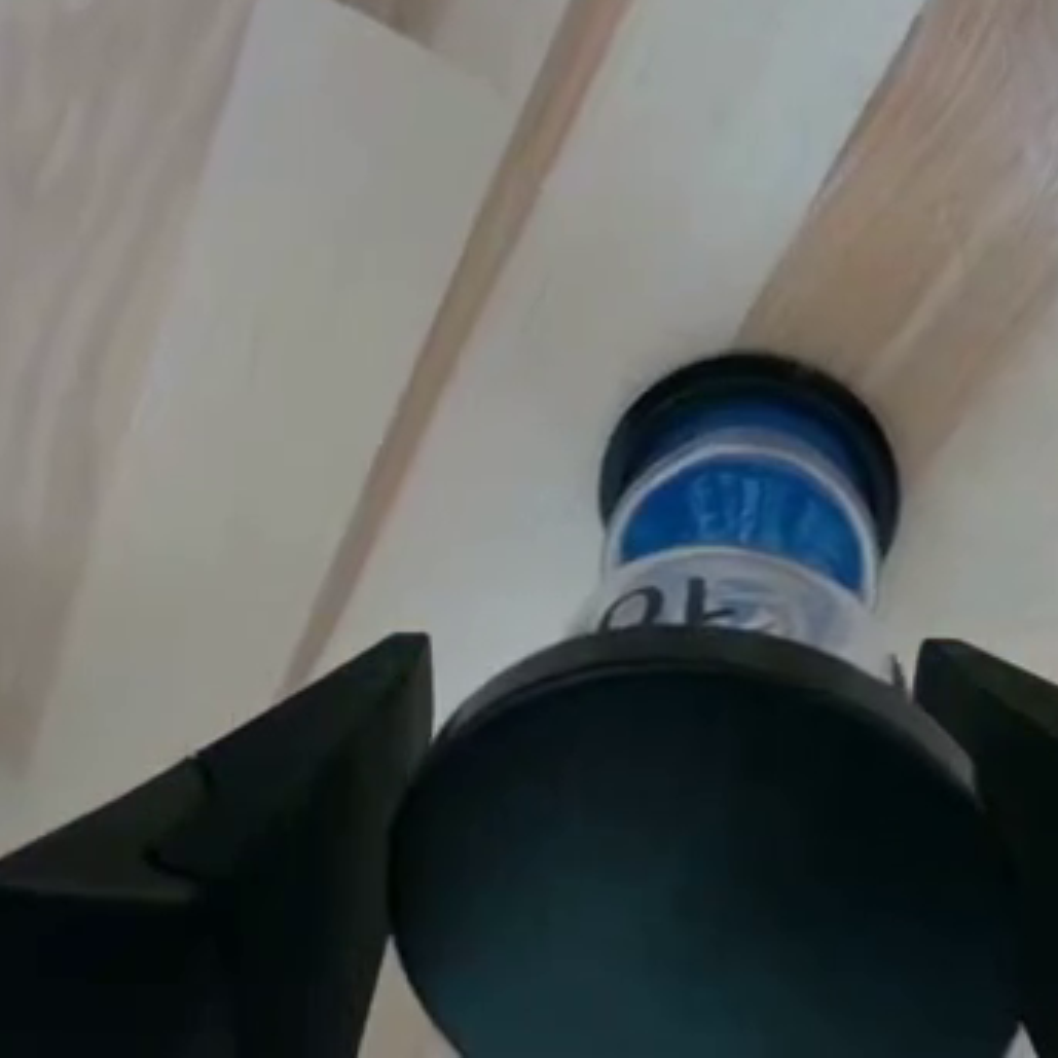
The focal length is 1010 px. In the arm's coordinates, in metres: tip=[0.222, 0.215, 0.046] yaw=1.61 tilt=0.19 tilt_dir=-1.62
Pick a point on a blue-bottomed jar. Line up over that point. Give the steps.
Blue-bottomed jar: pixel (744, 519)
Spot straight below the gripper: (678, 680)
Gap right in the picture ≈ 0.005 m
Gap up in the picture ≈ 0.011 m
Picture right, in the arm's axes = (cos(yaw), sin(yaw)) = (cos(1.61), sin(1.61)) = (-0.039, 0.999)
Picture up, in the arm's axes = (-sin(yaw), cos(yaw)) = (-0.999, -0.039)
Move = gap right × picture right + gap up × picture up = 0.005 × (-0.039, 0.999) + 0.011 × (-0.999, -0.039) = (-0.011, 0.005) m
New position = tip + move = (0.222, 0.215) + (-0.011, 0.005) = (0.211, 0.220) m
Distance to move = √((-0.011)² + 0.005²) = 0.012 m
Lined up before moving (within 0.02 m)? 0.012 < 0.02, so yes
